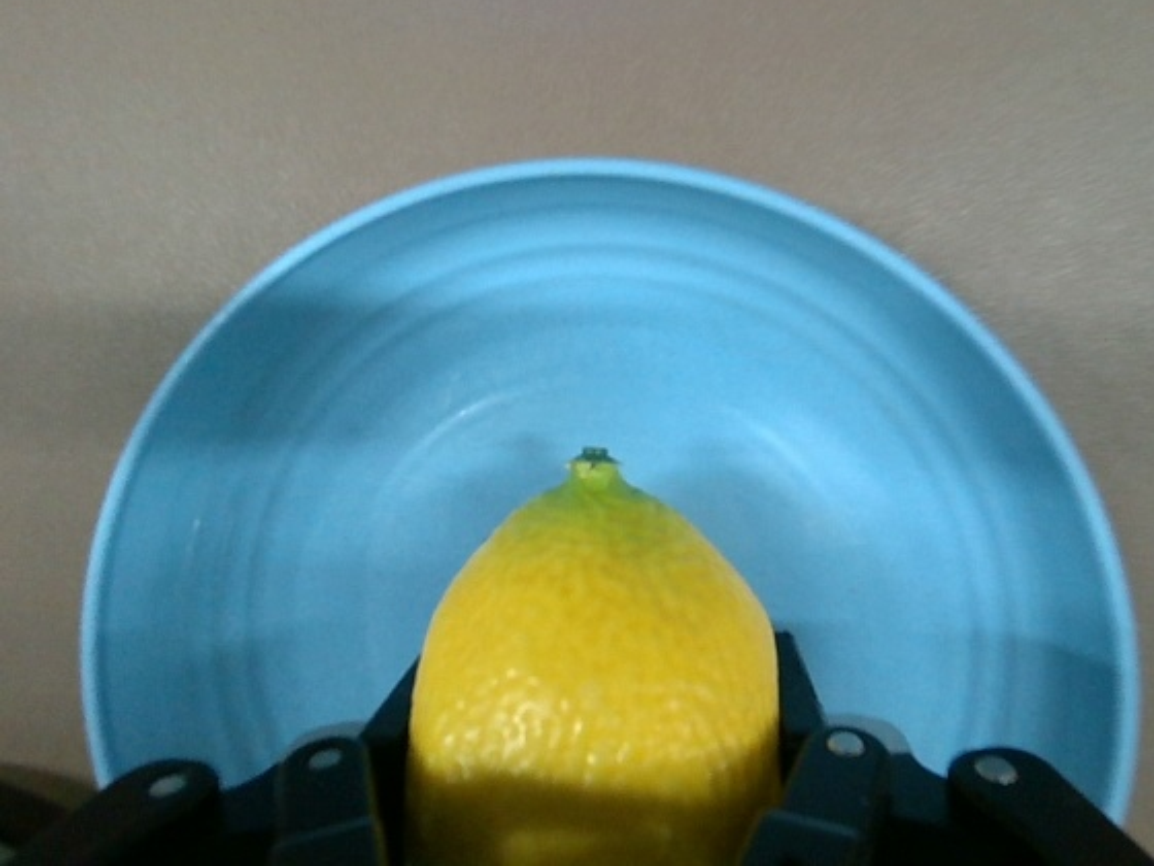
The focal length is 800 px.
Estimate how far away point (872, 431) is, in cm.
15.0
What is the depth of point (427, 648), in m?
0.118
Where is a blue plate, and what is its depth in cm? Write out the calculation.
Pixel: (409, 376)
Endpoints: (120, 462), (1098, 497)
Apparent span = √((1098 - 120)² + (497 - 462)²) = 979 px
Physical span ≈ 18.4 cm
Distance from the camera = focal length × physical span / apparent span = 800 × 18.4 / 979 = 15.0 cm
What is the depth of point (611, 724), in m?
0.101
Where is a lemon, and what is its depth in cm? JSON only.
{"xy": [592, 726], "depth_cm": 10.1}
